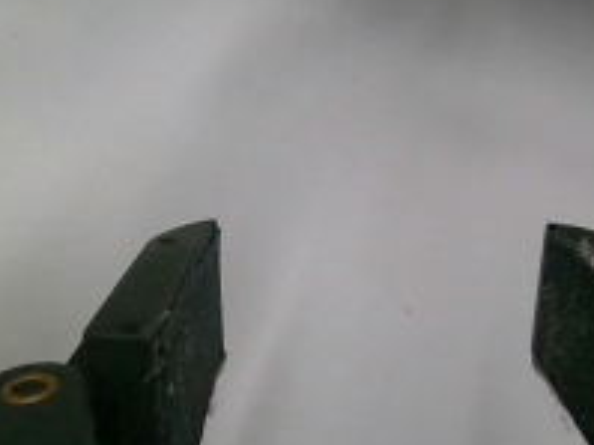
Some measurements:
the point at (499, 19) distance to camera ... 26.8 centimetres
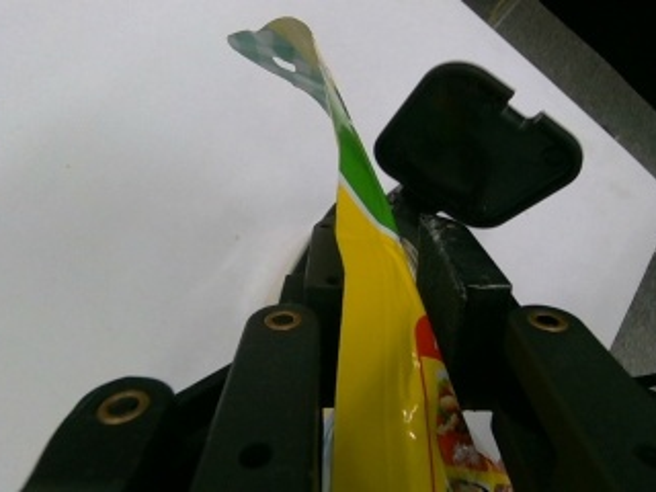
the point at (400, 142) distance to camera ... 20.2 centimetres
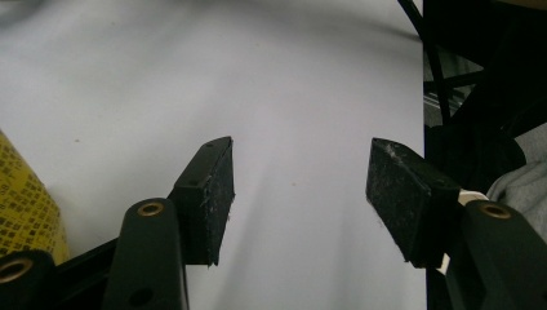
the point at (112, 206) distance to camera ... 15.6 centimetres
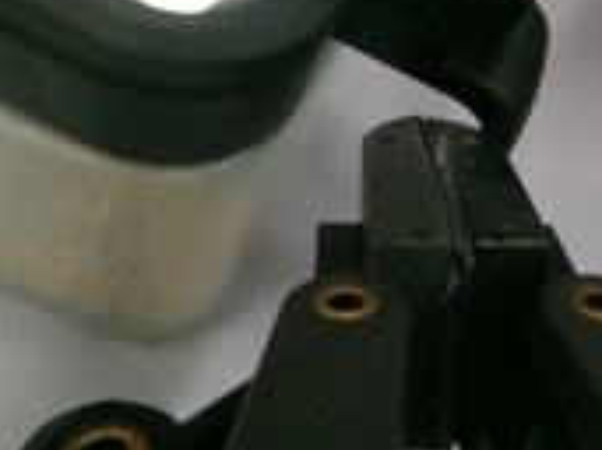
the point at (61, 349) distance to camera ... 13.9 centimetres
